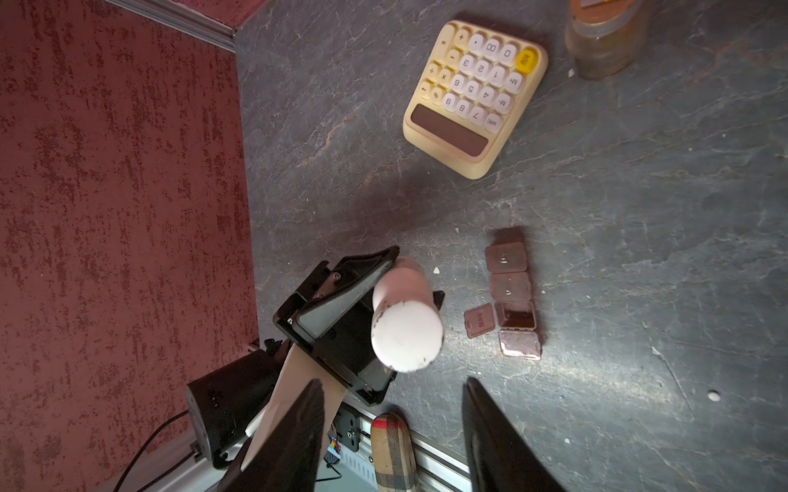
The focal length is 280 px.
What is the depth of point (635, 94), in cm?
23.5
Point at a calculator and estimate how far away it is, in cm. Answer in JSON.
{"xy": [482, 74], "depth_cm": 28.5}
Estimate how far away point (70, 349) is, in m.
0.493
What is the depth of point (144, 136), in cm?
56.8
